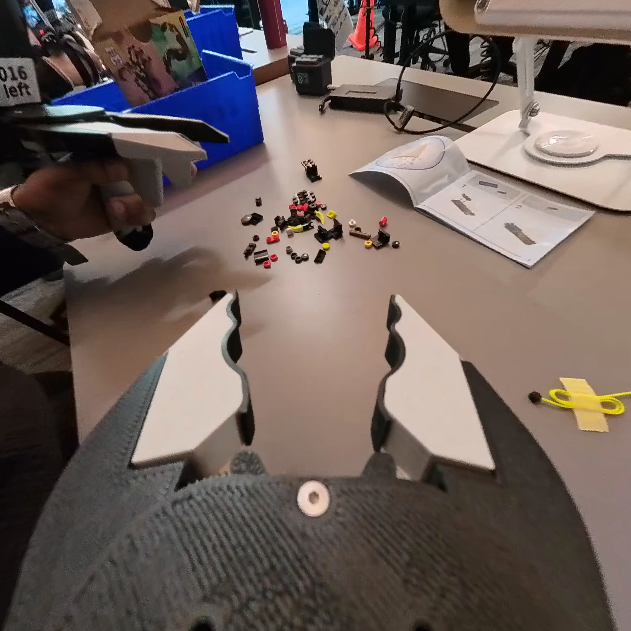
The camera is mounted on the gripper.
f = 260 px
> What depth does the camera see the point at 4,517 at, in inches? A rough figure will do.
about 6 inches
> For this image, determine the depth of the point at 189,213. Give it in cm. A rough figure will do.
about 38 centimetres
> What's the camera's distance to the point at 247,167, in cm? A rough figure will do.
about 43 centimetres
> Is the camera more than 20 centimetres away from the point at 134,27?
yes
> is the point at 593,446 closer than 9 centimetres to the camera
no
